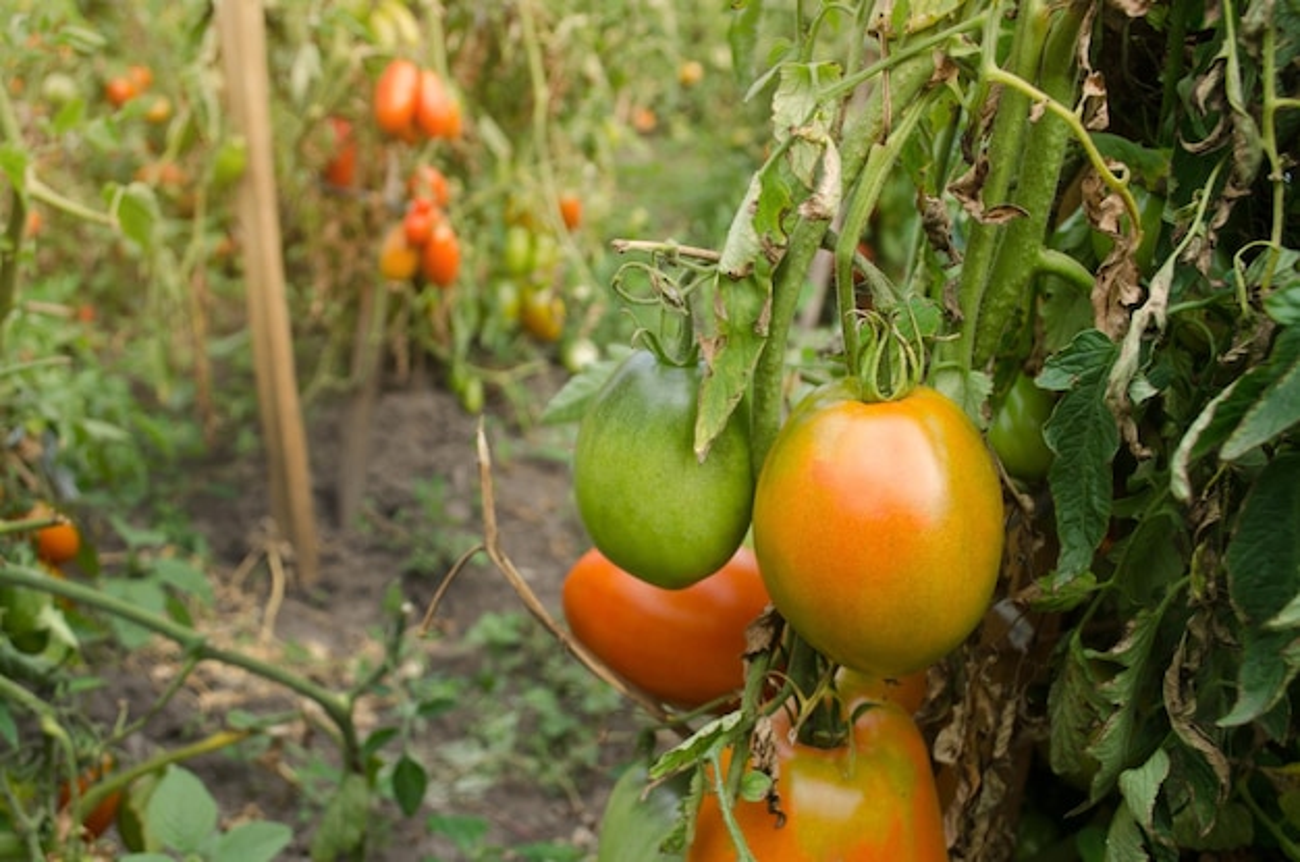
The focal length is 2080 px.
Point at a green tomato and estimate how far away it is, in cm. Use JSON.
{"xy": [661, 476], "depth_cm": 57.3}
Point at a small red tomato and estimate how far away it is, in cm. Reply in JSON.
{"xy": [667, 626], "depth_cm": 66.8}
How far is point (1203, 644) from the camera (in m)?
0.55
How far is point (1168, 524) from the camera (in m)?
0.57
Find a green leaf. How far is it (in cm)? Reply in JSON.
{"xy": [1080, 447], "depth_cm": 53.9}
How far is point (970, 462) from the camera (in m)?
0.55
